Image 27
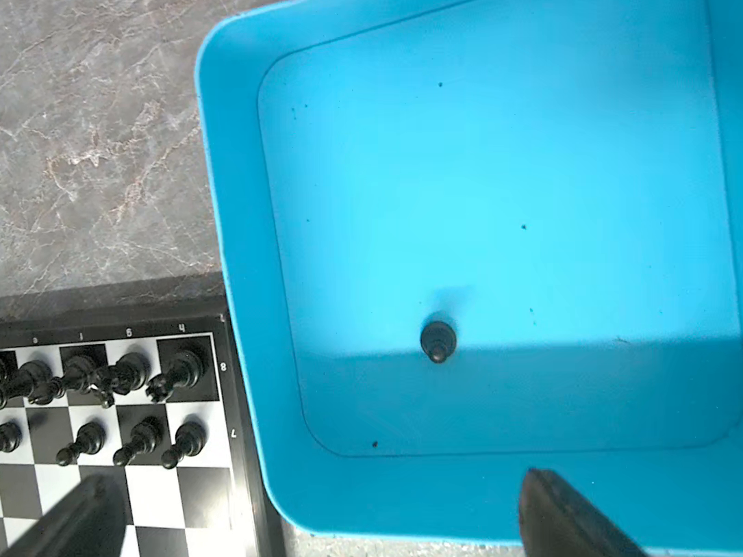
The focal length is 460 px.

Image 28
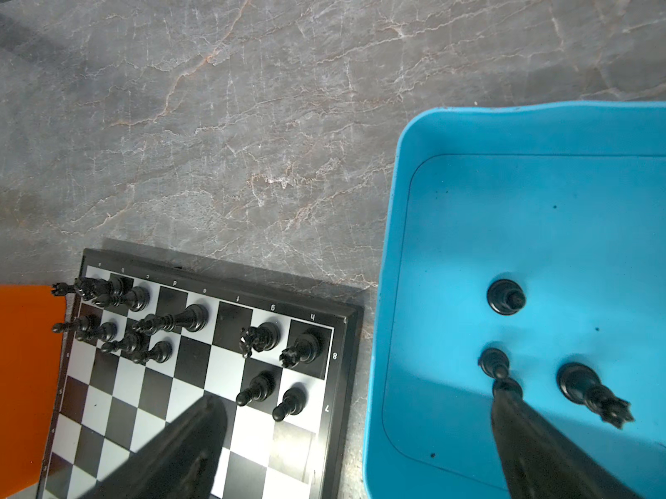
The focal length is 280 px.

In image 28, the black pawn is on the right.
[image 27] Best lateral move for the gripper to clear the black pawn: right.
